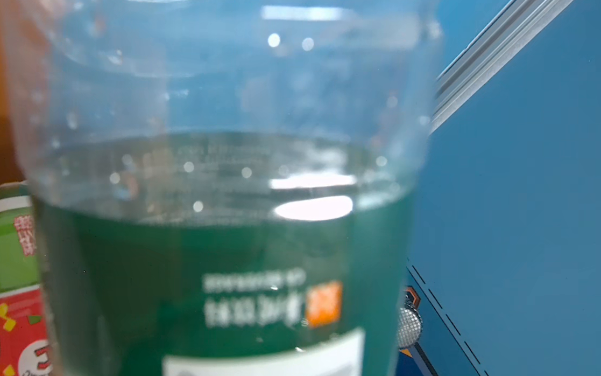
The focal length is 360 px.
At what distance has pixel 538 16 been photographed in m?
0.58

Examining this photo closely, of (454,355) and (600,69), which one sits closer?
(600,69)

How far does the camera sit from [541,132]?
1.981ft

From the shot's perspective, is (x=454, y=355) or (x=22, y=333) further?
(x=454, y=355)

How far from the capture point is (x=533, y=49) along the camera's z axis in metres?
0.60

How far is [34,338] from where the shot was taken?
13.1 cm

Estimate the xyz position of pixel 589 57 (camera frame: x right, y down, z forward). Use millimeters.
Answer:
(364, -160, 568)

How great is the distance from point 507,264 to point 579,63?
0.904 feet

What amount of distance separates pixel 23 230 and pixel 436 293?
2.224ft

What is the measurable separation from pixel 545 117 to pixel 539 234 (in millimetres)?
155

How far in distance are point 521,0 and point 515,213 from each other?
282 mm

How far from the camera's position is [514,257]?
2.063 feet

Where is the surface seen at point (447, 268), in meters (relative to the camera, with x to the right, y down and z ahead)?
(0.236, 0.127, 0.690)

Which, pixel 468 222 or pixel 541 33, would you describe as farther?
pixel 468 222

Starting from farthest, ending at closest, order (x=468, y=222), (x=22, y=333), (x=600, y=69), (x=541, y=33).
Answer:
(x=468, y=222) → (x=541, y=33) → (x=600, y=69) → (x=22, y=333)

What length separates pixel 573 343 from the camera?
1.935 feet

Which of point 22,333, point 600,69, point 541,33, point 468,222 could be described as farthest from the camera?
point 468,222

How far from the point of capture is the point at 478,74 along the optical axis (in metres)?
0.63

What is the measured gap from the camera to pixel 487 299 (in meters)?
0.65

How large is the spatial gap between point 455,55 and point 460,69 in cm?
2.3

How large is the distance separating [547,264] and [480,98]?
0.808ft

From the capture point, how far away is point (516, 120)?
24.49 inches

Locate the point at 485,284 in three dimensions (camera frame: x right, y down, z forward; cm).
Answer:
(27.8, 14.2, 65.4)
